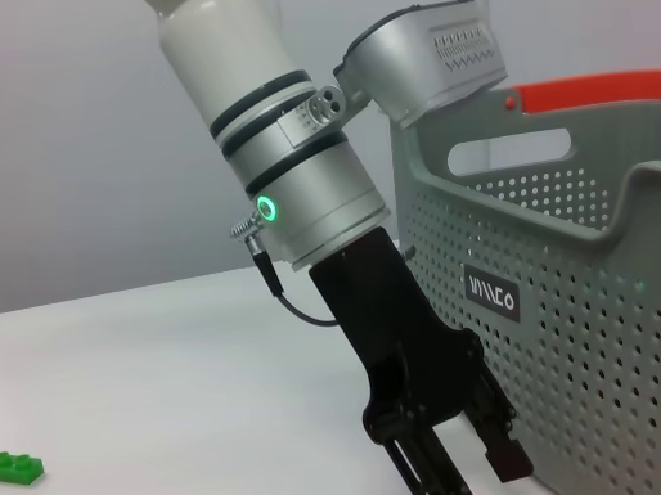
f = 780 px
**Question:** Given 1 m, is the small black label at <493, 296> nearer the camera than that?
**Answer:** yes

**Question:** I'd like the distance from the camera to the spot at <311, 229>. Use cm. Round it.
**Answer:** roughly 39 cm

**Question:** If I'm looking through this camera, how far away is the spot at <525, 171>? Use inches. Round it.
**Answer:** roughly 25 in

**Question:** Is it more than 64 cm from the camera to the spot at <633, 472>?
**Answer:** no

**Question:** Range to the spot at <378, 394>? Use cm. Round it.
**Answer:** roughly 39 cm

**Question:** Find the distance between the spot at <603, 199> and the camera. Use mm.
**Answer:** roughly 662 mm

